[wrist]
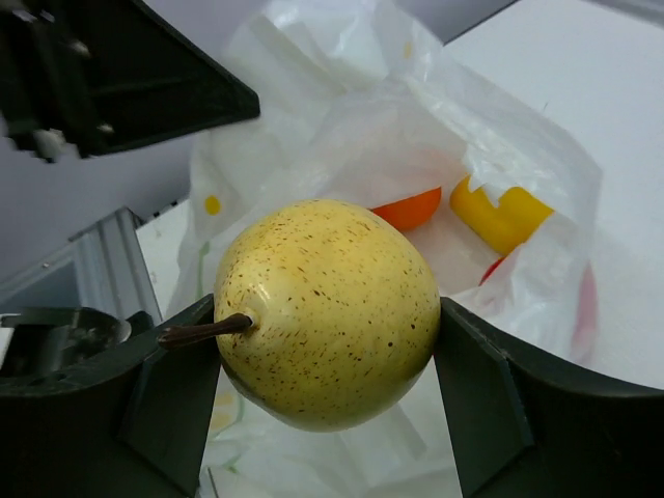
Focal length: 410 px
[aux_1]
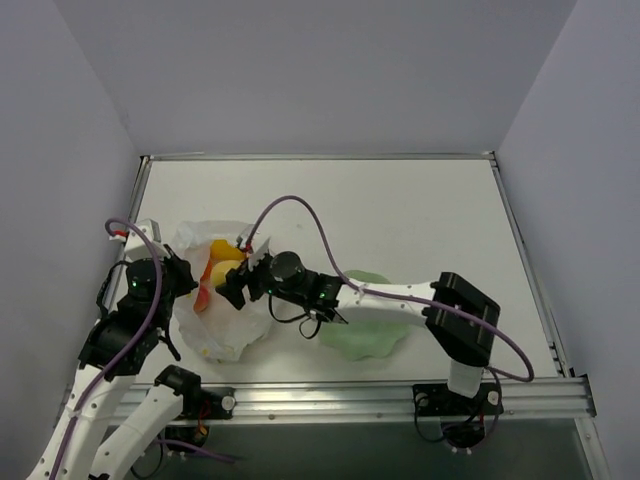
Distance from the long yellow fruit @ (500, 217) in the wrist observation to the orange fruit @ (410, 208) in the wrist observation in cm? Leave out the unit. 7.9
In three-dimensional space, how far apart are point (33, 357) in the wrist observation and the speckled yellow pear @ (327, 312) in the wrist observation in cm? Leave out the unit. 27.9
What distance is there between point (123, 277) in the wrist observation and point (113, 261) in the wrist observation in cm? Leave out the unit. 3.6
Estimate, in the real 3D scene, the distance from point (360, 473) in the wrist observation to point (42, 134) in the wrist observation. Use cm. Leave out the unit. 30.4
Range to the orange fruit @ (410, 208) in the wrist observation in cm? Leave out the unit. 38.1
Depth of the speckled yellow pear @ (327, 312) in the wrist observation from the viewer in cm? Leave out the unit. 10.1
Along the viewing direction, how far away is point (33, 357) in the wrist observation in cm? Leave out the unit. 28.1
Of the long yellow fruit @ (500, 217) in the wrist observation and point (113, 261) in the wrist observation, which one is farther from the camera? point (113, 261) in the wrist observation
